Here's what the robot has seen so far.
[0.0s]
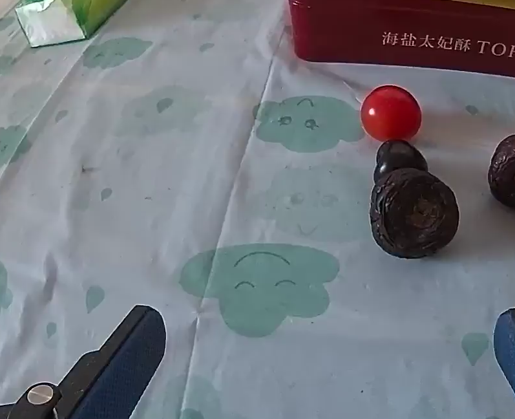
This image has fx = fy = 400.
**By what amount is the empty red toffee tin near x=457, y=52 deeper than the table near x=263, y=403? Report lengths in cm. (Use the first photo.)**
The empty red toffee tin near x=457, y=52 is 6.4 cm farther back.

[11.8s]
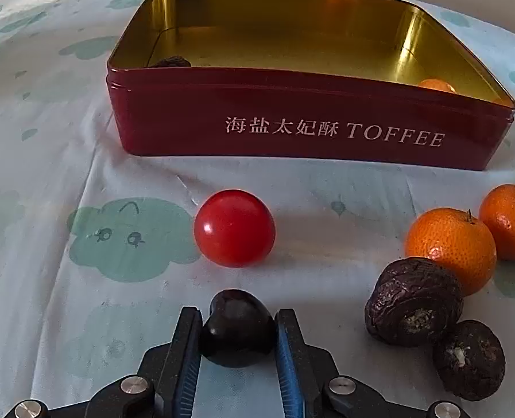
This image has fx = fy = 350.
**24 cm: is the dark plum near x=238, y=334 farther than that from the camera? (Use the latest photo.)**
No.

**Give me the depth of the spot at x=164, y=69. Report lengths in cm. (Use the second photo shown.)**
Close to 14.4 cm.

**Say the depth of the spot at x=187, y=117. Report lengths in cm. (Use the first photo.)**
23.9 cm.

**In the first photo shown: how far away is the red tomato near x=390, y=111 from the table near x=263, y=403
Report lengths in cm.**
Estimated: 14.4 cm.

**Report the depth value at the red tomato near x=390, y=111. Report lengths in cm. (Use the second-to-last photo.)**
18.2 cm.

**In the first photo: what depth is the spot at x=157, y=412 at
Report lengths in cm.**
Looks like 14.8 cm.

